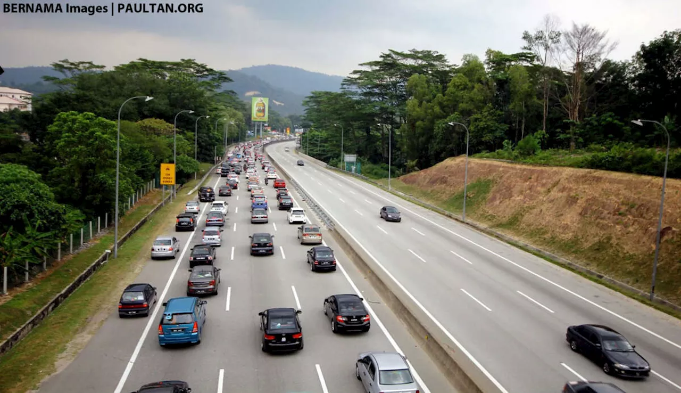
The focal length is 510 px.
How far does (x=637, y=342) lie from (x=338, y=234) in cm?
2213

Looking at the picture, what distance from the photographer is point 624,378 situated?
701 inches

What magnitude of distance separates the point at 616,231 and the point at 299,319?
24969mm

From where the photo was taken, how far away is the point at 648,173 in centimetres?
3984

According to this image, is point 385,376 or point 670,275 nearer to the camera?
point 385,376

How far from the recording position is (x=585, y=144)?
60.5 metres

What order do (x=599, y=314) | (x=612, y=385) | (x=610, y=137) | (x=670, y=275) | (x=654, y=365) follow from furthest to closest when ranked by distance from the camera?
1. (x=610, y=137)
2. (x=670, y=275)
3. (x=599, y=314)
4. (x=654, y=365)
5. (x=612, y=385)

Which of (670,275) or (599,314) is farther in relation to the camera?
(670,275)

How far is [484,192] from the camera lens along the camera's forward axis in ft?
182

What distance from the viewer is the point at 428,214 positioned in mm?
52844

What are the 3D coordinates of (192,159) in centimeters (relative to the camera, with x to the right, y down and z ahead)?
(-2122, -532, 7281)

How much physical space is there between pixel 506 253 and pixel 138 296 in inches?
1012

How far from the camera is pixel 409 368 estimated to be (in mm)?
16125

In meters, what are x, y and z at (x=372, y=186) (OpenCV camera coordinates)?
(4.69, -1.46, 75.00)

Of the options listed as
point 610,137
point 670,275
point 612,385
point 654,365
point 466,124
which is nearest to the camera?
point 612,385

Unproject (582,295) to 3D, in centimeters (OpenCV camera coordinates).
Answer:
(1337, 546, 2802)

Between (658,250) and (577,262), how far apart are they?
4977 mm

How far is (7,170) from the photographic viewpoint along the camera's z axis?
30422 millimetres

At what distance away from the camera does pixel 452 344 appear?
20.1 m

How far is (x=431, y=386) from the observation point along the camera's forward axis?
55.3 feet

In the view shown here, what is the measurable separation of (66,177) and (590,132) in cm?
5562

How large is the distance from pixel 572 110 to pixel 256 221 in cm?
4303

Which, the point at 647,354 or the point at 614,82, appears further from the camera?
the point at 614,82
